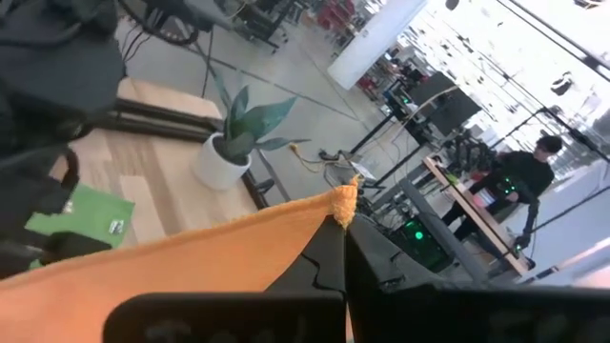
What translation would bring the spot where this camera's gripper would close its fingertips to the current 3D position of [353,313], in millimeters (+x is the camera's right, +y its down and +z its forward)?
(2, 19, -26)

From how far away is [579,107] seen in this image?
3.470 meters

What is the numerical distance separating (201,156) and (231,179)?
7.4 centimetres

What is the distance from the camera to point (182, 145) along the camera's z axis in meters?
0.655

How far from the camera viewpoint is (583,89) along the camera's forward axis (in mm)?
3463

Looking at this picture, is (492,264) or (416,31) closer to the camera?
(492,264)

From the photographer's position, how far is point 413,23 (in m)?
4.895

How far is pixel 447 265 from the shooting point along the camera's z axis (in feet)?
9.130

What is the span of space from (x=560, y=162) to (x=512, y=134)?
1.853 ft

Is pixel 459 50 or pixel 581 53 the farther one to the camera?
pixel 459 50

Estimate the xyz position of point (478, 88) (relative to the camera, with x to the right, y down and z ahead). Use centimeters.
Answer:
(236.0, -117.1, 418.5)

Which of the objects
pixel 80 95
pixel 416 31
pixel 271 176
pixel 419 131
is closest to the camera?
pixel 80 95

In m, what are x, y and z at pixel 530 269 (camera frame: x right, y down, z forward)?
(1.963, 0.831, 2.675)

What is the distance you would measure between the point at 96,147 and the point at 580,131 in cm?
439.7

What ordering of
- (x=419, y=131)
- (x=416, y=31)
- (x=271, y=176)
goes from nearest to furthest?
(x=271, y=176), (x=419, y=131), (x=416, y=31)

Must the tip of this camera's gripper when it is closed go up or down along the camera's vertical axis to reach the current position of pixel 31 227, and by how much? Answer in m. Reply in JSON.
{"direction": "down", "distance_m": 0.045}

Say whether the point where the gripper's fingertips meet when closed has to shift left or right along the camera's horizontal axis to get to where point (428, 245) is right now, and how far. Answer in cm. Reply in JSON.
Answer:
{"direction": "right", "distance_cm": 112.0}

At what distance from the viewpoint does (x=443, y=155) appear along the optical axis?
134.97 inches

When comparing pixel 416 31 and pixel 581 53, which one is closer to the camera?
pixel 581 53

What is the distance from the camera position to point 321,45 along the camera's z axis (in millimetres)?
5859

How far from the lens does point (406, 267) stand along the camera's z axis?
68mm

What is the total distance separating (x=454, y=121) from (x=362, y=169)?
116.9cm

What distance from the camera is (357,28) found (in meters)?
5.547

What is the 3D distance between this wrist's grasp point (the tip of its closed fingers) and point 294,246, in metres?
0.023

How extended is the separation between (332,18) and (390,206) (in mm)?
3991

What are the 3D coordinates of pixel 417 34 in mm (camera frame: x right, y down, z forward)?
(1766, -2192, 4839)

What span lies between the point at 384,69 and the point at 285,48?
1.828 m
